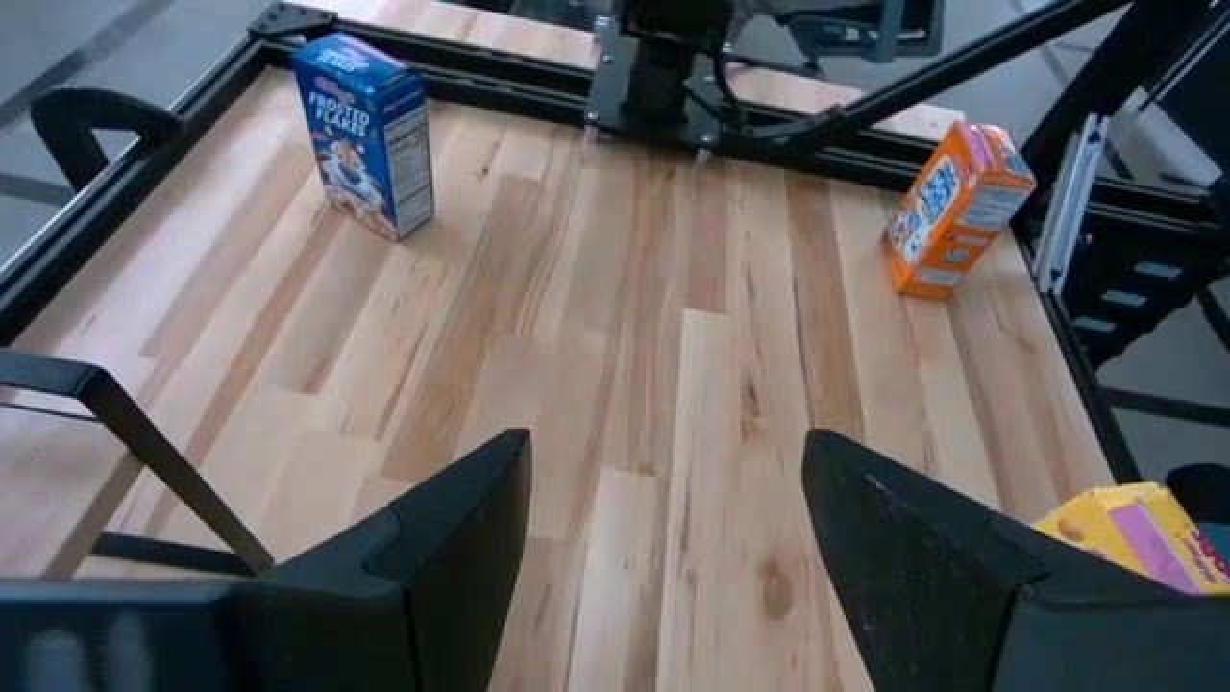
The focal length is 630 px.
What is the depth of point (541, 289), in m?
0.463
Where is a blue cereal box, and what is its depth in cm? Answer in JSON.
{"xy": [366, 102], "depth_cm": 38.4}
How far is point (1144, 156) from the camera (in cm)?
264.1
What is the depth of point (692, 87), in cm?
59.0
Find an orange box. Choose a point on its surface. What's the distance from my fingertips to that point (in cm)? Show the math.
Where the fingertips would meet: pixel (676, 460), depth ~ 11.0 cm
Orange box: pixel (975, 183), depth ~ 43.2 cm
Ahead = object depth - fingertip depth = 43.2 - 11.0 = 32.2 cm
Right of the fingertips ~ 23.9 cm
Down from the fingertips ~ -13.6 cm
Straight-line distance = sqrt(ahead**2 + right**2 + down**2) = sqrt(32.2**2 + 23.9**2 + (-13.6)**2) = 42.3 cm
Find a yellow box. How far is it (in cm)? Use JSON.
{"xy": [1125, 521], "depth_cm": 26.6}
